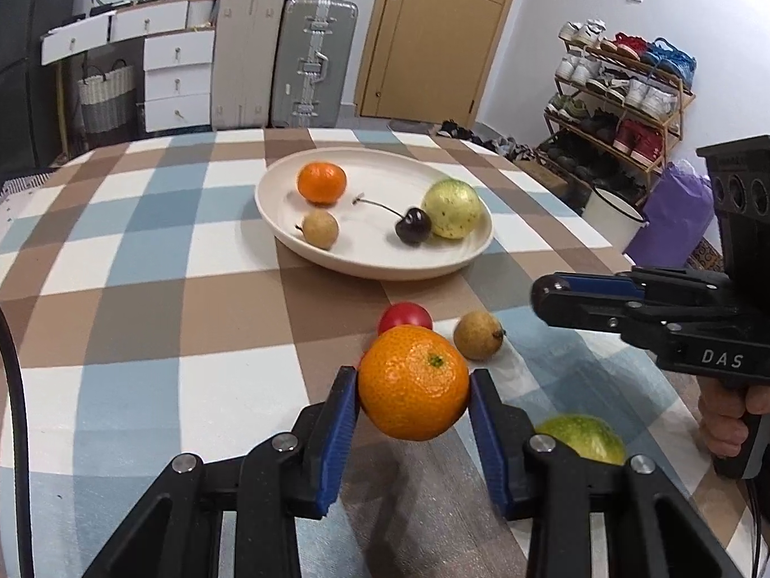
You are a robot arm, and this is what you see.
The vertical direction in the picture that takes the red tomato seen at (402,313) to the shoe rack seen at (670,129) is up.
To reach the dark cherry-like fruit seen at (415,225), the shoe rack seen at (670,129) would have to move horizontally in the image, toward the left.
Considering only the image's vertical axis, the way the cream plate seen at (368,250) lies from the shoe rack seen at (670,129) is down.
toward the yellow-green fruit seen at (452,204), the camera-relative depth direction for the shoe rack seen at (670,129): closer
